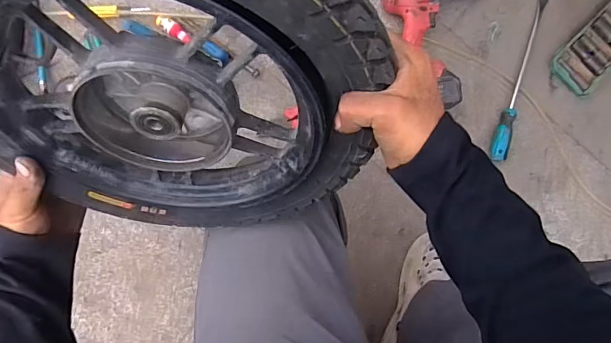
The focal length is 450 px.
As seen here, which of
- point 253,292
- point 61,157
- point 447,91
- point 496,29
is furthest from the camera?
point 496,29

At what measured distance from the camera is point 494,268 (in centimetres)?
31.9

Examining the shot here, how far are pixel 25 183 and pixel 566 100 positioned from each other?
0.896 m

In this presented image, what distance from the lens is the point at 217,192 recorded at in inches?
18.14

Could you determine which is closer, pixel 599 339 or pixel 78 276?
pixel 599 339

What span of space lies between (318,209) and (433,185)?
0.203 metres

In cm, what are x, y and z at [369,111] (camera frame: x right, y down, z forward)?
(4.6, -4.3, 31.4)

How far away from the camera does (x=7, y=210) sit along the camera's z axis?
0.423 m

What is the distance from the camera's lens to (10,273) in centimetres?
42.7

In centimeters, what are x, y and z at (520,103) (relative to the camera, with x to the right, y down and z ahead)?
(42.0, -13.3, 84.0)

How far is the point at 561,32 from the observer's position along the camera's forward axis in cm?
84.5

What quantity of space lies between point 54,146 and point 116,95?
79mm

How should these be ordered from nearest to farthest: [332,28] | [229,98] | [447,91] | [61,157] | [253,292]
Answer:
[332,28]
[229,98]
[61,157]
[253,292]
[447,91]

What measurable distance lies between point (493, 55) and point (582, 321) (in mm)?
672

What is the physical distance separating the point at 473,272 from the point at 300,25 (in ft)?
0.727

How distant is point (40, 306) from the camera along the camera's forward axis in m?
0.431

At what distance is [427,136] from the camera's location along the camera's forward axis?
321 millimetres

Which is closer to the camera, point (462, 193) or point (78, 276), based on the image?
point (462, 193)

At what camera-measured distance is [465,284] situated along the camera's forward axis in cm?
34.7

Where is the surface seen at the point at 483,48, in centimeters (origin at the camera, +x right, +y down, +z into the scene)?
(35.5, -24.5, 85.7)

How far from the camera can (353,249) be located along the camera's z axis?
83.9cm

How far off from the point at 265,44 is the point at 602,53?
83.7 centimetres

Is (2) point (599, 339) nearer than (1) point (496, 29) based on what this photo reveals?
Yes
